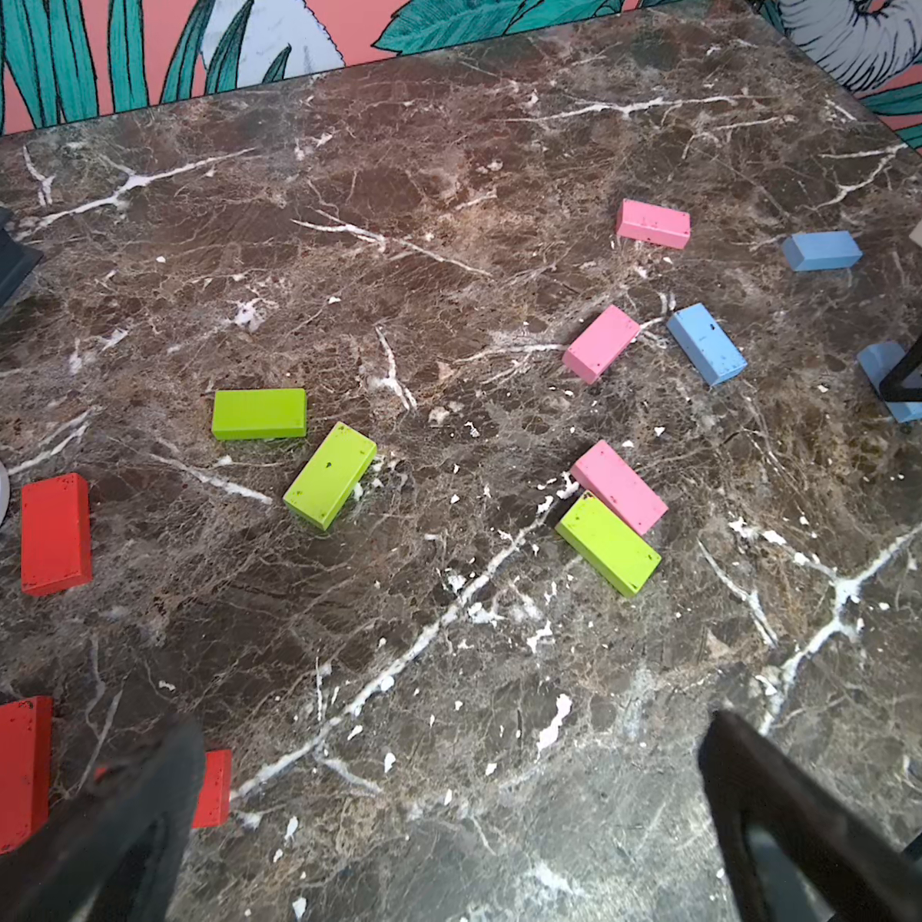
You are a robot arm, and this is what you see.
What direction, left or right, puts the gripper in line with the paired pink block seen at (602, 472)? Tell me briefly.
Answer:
Right, judging by the image.
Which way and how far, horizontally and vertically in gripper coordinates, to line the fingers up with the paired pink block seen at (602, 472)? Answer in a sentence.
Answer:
Aligning the claw with the paired pink block seen at (602, 472) in the end effector's frame takes 10.3cm right and 8.1cm down.
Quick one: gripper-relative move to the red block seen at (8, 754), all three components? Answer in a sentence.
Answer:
You'd move 21.3cm left, 14.9cm down and 9.7cm forward.
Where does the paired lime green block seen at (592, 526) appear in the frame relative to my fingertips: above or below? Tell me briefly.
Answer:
In the frame, the paired lime green block seen at (592, 526) is above the fingertips.
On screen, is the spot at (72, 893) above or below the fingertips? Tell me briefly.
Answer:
The spot at (72, 893) appears below the fingertips in the photo.
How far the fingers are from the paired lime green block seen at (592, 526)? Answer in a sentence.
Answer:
The paired lime green block seen at (592, 526) is 24.9cm away.
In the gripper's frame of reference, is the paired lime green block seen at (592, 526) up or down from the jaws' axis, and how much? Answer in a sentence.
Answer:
The up/down offset of the paired lime green block seen at (592, 526) from the tool axis, in the tool frame, is 10.2cm down.
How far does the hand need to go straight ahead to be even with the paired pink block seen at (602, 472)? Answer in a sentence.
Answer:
The paired pink block seen at (602, 472) is 23.8cm ahead.
